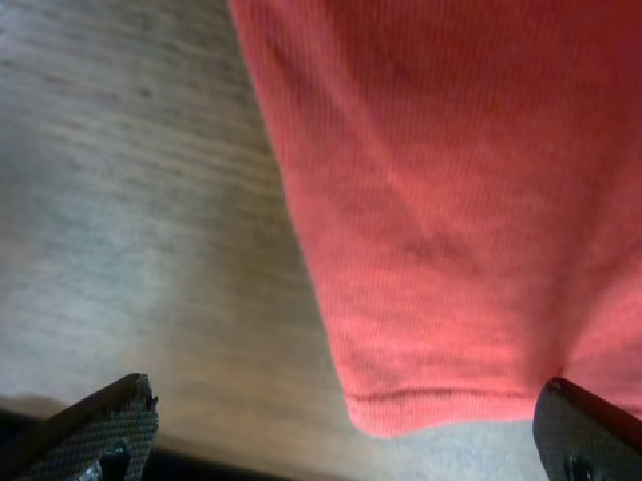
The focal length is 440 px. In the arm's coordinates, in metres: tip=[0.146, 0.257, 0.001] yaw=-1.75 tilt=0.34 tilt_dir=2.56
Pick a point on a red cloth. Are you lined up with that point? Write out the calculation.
Red cloth: at (526, 140)
Going straight down, the gripper lands at: (351, 351)
Gap right in the image ≈ 0.024 m
Gap up in the image ≈ 0.058 m
Image right, in the arm's axes = (cos(yaw), sin(yaw)) = (cos(-1.75), sin(-1.75)) = (-0.178, -0.984)
Image up, in the arm's axes = (-sin(yaw), cos(yaw)) = (0.984, -0.178)
Move = gap right * image right + gap up * image up = 0.024 * (-0.178, -0.984) + 0.058 * (0.984, -0.178) = (0.053, -0.034) m
Target = tip + move = (0.146, 0.257) + (0.053, -0.034) = (0.199, 0.223) m
Distance to move = sqrt(0.053^2 + (-0.034)^2) = 0.063 m
Lined up (within 0.02 m)? 0.063 >= 0.02, so no
